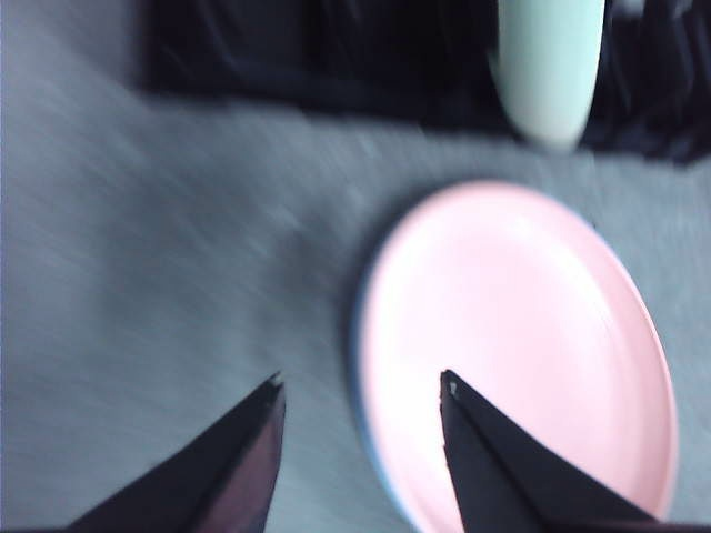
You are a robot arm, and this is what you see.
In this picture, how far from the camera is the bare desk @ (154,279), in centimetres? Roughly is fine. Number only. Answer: 22
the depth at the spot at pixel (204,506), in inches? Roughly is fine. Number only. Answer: 3
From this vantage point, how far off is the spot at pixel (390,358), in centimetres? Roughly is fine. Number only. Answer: 25
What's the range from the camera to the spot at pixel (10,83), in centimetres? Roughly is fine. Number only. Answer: 22
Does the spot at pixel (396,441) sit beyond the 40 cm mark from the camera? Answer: no
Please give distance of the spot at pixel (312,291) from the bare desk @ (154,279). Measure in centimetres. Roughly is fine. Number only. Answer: 7
